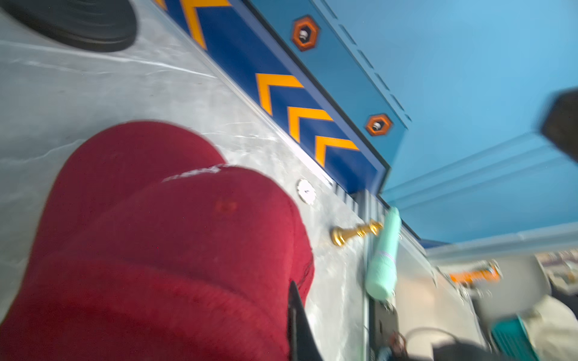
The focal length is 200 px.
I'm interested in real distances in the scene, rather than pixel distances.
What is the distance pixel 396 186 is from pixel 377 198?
0.06 m

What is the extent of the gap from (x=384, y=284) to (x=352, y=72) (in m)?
0.33

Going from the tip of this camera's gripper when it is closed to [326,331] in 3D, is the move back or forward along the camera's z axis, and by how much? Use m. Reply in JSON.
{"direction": "forward", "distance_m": 0.165}

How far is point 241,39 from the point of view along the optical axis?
1.156 ft

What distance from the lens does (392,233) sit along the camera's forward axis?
0.41 meters

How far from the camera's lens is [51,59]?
0.18 metres

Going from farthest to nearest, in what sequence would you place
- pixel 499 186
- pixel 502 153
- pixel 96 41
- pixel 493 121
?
1. pixel 499 186
2. pixel 502 153
3. pixel 493 121
4. pixel 96 41

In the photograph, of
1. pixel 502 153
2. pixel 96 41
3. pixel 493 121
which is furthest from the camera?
pixel 502 153

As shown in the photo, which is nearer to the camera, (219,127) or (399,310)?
(219,127)

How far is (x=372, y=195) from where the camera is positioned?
499mm

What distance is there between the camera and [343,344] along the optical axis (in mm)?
270

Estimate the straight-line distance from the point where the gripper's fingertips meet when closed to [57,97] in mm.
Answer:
238

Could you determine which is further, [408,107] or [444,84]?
[408,107]

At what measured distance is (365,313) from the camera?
1.043 feet

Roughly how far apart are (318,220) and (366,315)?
156mm

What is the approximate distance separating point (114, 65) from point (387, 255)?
1.513 ft

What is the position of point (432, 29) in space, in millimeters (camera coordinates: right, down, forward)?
(202, -187, 273)

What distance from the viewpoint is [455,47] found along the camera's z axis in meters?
0.28

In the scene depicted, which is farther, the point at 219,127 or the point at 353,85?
the point at 353,85

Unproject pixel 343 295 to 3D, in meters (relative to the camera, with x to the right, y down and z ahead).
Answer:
(0.092, 0.167, 0.305)

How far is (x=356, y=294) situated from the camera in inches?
12.80

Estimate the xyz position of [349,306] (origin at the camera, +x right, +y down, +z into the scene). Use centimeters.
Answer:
(10.0, 18.2, 30.4)

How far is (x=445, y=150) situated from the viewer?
0.38 m

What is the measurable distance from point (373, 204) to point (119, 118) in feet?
1.59

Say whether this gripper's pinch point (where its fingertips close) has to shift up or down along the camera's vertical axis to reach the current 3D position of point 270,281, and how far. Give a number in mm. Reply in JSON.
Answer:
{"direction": "up", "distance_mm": 17}

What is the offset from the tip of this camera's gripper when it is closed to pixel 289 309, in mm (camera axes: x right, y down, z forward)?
(2, -7, -24)

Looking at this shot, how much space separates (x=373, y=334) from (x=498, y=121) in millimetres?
369
